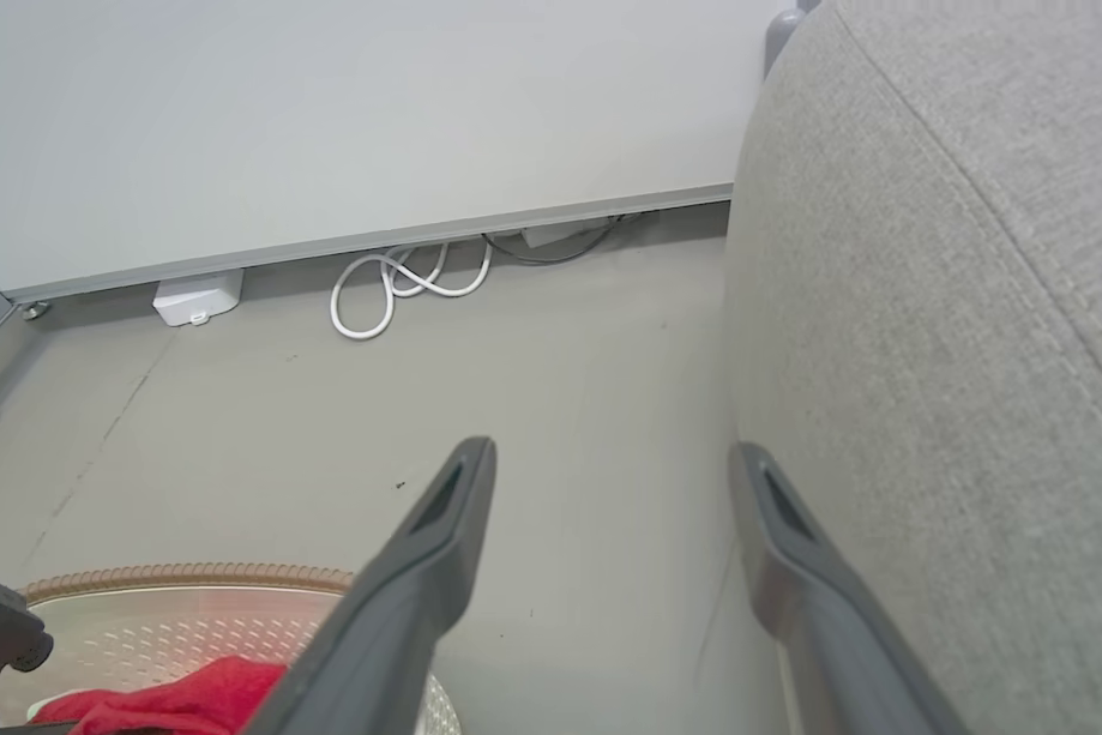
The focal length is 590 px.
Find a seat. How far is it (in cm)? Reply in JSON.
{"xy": [1052, 300], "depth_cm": 12.3}
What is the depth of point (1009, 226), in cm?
13.9
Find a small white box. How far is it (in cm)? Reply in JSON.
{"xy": [199, 297], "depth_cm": 69.9}
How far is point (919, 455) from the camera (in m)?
0.142
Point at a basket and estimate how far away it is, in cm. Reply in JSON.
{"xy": [190, 574], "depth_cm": 30.5}
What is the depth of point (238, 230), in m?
0.633
